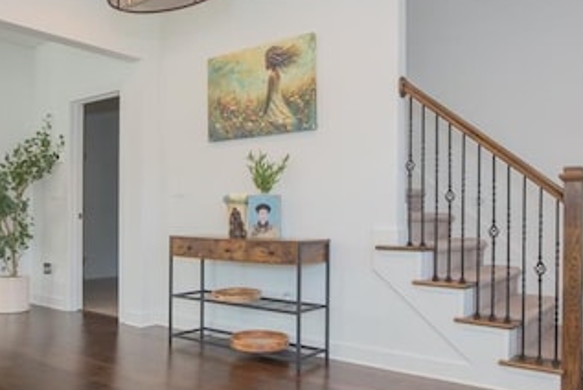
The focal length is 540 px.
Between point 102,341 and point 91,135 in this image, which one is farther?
point 91,135

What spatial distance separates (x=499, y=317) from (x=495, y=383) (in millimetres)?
390

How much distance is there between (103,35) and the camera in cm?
443

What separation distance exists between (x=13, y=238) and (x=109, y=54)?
2.27m

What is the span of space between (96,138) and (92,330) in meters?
4.53

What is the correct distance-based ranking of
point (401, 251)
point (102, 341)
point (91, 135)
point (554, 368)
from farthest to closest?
1. point (91, 135)
2. point (102, 341)
3. point (401, 251)
4. point (554, 368)

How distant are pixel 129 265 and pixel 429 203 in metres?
2.68

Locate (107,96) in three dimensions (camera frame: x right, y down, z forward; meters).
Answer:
(-1.78, -0.94, 5.28)

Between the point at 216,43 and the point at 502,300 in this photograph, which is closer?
the point at 502,300

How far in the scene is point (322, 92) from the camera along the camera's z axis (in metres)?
3.81

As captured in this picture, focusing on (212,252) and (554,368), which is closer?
(554,368)

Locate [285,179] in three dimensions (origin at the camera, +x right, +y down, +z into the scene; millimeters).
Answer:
(-43, -107, 3975)

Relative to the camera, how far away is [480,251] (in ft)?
12.6

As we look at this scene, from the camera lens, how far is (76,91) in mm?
5571

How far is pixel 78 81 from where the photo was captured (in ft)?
18.2

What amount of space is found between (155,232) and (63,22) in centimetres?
181

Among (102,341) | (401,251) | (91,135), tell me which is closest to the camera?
(401,251)

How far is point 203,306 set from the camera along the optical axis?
415 cm

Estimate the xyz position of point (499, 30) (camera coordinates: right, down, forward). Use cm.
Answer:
(158, -124, 421)

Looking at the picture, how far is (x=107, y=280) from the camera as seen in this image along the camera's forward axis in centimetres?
812

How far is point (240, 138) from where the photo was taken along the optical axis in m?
4.21

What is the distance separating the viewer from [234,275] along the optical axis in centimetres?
430

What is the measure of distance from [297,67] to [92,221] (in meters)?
5.51
